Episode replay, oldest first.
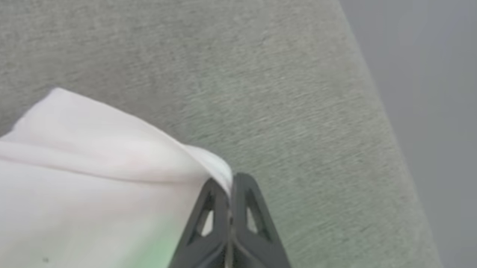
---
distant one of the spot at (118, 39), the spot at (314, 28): The spot at (314, 28)
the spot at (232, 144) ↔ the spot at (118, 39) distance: 6.4cm
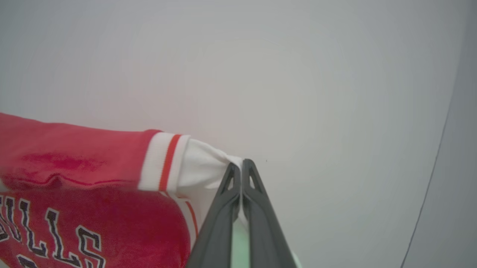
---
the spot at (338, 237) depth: 27.6cm
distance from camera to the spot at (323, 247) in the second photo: 27.8cm
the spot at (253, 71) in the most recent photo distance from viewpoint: 20.8cm
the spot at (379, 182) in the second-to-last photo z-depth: 16.6cm
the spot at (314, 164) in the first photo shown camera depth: 16.1cm
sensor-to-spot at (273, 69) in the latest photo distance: 20.7cm
